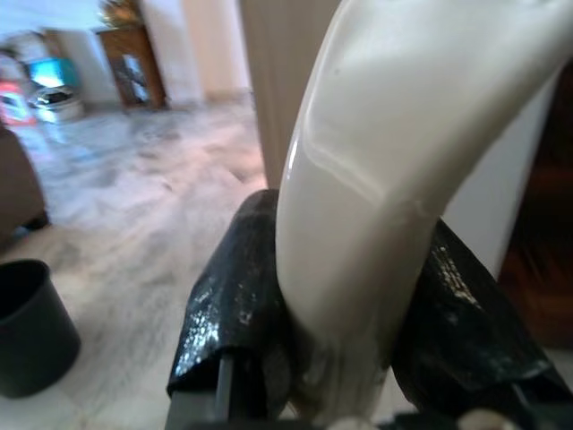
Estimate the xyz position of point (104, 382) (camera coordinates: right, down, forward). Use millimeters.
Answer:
(-471, 445, 949)

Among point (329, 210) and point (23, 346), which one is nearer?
point (329, 210)

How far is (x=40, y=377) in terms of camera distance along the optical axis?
0.927 m

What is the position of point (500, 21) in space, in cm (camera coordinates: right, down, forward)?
(3.6, -3.2, 6.1)

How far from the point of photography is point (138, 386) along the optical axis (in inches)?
36.48

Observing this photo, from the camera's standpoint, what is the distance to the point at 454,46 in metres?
0.064

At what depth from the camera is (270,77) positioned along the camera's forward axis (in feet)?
3.371

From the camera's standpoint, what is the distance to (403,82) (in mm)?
69

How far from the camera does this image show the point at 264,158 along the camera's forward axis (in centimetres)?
117.8

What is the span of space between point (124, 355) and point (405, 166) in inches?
44.67

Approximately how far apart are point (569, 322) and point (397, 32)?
979mm

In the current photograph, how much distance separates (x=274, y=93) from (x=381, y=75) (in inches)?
40.57

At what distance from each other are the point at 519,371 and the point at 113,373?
1095mm

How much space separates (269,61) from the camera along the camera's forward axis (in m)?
1.004

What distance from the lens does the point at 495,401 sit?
0.278ft

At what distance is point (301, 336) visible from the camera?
0.075 m

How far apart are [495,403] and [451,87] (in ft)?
0.239

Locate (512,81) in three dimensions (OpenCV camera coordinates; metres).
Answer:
(0.039, -0.022, 0.062)

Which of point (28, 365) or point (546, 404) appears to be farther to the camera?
point (28, 365)

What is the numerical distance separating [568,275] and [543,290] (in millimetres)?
79

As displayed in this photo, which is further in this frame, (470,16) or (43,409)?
(43,409)
